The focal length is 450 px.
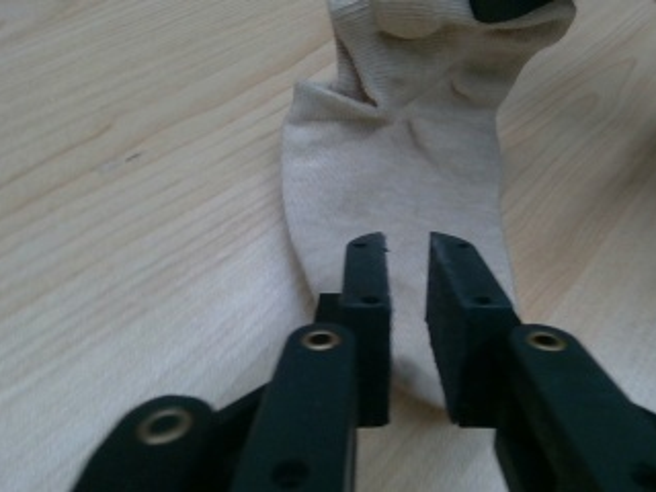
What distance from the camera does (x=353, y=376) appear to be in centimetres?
6.3

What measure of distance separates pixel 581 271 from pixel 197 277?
137mm

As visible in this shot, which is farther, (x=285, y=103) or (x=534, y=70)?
(x=534, y=70)

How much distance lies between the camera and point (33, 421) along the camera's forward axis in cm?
12.6

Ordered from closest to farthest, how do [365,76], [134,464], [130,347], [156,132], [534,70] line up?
[134,464]
[130,347]
[365,76]
[156,132]
[534,70]

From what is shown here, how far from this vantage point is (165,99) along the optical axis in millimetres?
198

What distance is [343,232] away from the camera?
15.7cm

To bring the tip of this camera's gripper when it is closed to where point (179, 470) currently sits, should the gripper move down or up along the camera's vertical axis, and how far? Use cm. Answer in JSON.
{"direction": "down", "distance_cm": 1.8}

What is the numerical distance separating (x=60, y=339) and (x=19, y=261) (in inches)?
1.33

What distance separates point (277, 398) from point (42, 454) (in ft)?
0.322

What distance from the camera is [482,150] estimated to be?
0.578 feet

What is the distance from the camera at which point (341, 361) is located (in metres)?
0.065

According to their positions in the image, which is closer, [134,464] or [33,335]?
[134,464]

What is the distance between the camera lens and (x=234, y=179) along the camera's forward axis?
175 millimetres

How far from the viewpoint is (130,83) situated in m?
0.203

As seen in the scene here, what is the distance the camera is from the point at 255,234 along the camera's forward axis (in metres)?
0.161

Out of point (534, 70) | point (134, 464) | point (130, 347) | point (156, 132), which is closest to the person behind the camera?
point (134, 464)

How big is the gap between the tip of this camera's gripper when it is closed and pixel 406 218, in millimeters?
56

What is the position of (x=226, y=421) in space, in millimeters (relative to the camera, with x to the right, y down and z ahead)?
(-14, 25, 65)

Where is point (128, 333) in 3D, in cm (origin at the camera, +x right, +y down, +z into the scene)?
(-6.0, 2.7, 14.0)

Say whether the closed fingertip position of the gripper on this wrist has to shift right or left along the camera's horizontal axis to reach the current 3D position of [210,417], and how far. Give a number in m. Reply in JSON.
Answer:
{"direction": "left", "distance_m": 0.034}

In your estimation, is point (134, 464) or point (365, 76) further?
point (365, 76)

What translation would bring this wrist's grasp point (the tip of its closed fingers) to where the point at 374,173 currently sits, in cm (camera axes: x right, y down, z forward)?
(0.0, -3.6, 6.0)

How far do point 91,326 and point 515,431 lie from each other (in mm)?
125

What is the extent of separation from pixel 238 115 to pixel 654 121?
20.1 centimetres

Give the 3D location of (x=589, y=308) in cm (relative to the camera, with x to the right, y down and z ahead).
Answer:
(9.2, 2.2, 15.0)
